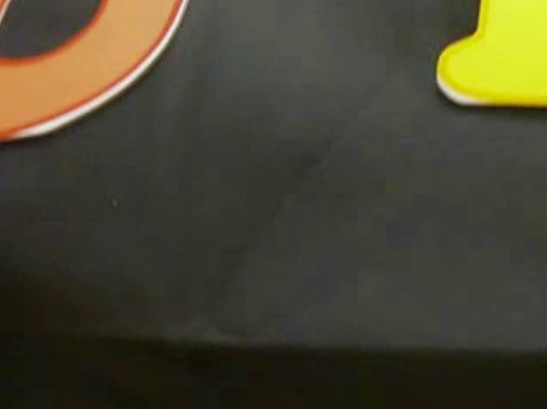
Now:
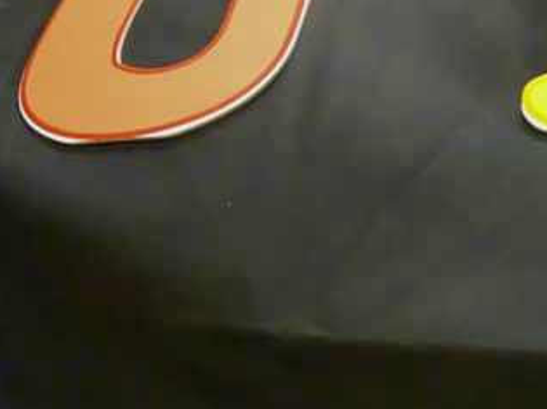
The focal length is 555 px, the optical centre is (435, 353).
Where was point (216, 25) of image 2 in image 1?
[95, 5]
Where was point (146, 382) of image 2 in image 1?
[53, 402]
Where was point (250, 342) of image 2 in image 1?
[153, 355]
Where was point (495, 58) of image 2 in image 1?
[408, 24]
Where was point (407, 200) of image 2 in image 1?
[309, 188]
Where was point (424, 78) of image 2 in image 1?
[326, 48]
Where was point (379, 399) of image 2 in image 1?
out of view
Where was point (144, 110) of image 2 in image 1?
[19, 105]
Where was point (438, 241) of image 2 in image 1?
[346, 234]
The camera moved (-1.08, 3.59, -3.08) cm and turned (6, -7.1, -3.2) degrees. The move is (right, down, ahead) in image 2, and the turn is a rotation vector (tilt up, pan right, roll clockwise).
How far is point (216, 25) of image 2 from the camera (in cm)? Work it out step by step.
In image 1: (95, 5)
Lens distortion: too large to triangulate
Depth by eye ≈ 37.2 cm
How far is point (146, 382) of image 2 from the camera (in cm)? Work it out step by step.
In image 1: (53, 402)
Lens distortion: too large to triangulate
Depth by eye ≈ 37.8 cm
